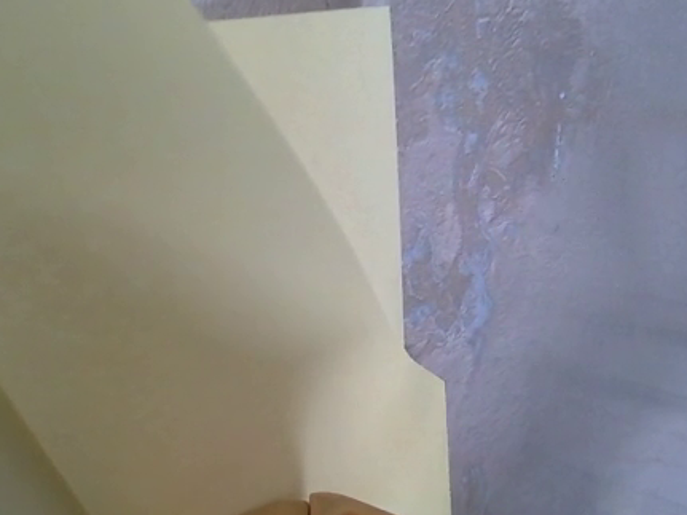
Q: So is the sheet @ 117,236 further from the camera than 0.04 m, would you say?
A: Yep.
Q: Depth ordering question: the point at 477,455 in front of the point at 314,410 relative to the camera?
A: Nope.
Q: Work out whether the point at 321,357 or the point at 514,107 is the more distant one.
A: point at 514,107
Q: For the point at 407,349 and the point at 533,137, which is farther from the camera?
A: point at 533,137
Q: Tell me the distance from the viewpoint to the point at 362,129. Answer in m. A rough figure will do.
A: 0.09
